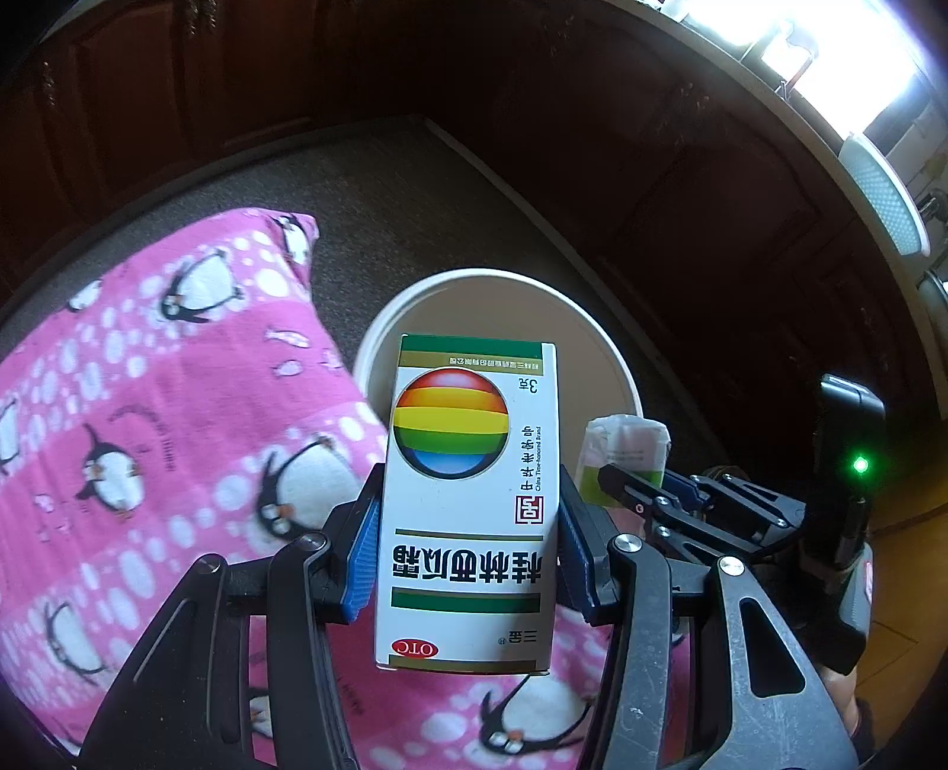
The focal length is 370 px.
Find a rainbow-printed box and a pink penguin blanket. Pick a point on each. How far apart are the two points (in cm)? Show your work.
Rainbow-printed box: at (466, 600), depth ≈ 8.6 cm
Pink penguin blanket: at (185, 413), depth ≈ 13.7 cm
Difference in the image plane ≈ 14.3 cm
Depth difference = 13.7 - 8.6 = 5.1 cm
Distance = sqrt(difference in the image plane^2 + depth difference^2) = sqrt(14.3^2 + 5.1^2) = 15.2 cm
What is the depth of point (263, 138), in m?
0.798
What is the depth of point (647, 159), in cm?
66.6
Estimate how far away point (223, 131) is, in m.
0.672
